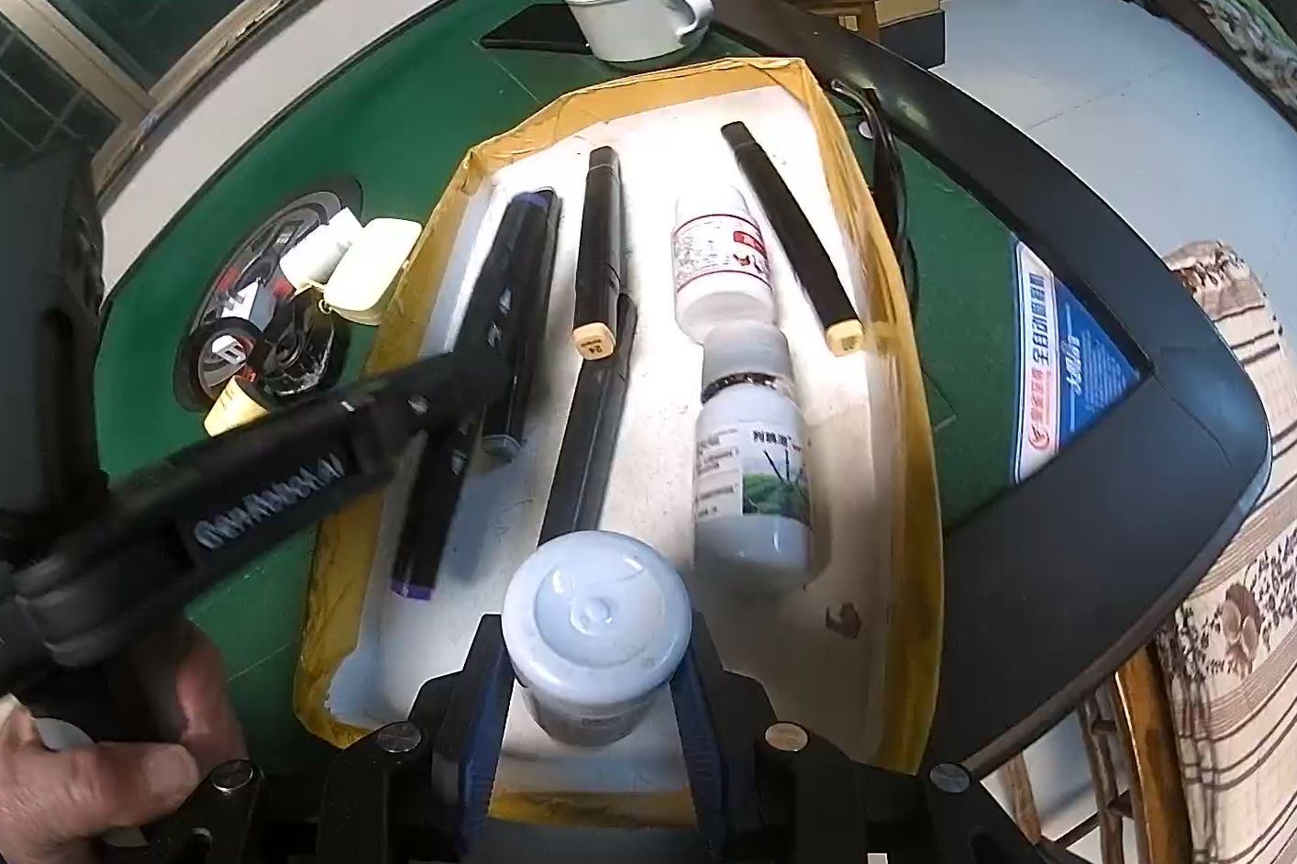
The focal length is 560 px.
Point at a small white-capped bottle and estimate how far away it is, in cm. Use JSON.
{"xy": [599, 617], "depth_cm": 10.2}
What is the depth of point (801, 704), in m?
0.141
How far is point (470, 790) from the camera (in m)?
0.074
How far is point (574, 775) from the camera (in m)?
0.155
